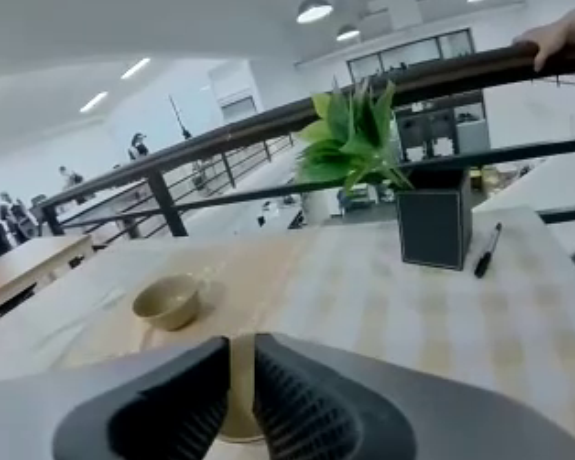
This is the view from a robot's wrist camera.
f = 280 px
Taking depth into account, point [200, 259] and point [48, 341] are 14.8 inches apart.
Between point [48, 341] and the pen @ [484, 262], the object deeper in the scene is point [48, 341].
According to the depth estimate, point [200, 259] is 24.1 inches from the camera.
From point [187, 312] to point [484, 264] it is 16.6 inches.
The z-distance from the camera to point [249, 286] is 18.5 inches.
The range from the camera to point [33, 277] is 38.8 inches.
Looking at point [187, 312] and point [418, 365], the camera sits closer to point [418, 365].
